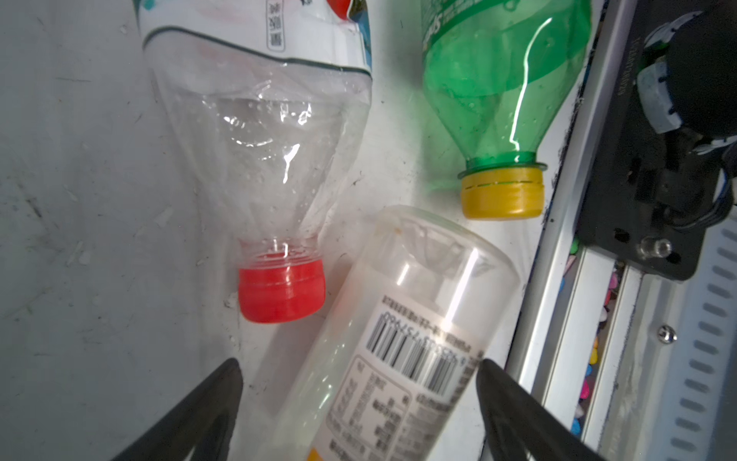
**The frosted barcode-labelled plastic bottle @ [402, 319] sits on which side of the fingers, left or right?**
right

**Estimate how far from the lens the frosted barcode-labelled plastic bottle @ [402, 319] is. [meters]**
0.074

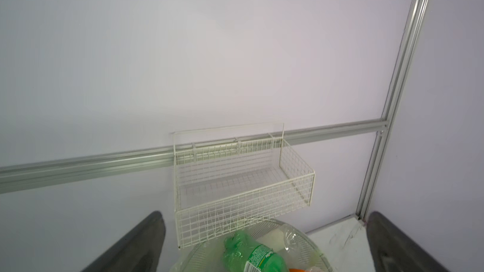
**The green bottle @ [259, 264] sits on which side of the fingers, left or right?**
left

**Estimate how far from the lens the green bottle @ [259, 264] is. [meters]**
0.337

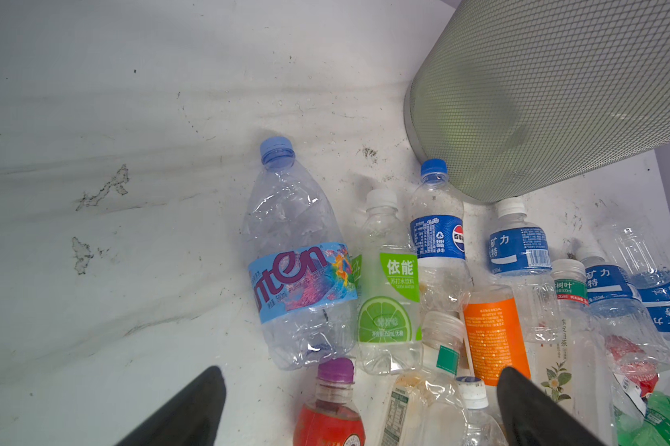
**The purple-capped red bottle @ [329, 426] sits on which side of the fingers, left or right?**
left

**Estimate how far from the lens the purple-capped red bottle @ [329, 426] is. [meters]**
0.202

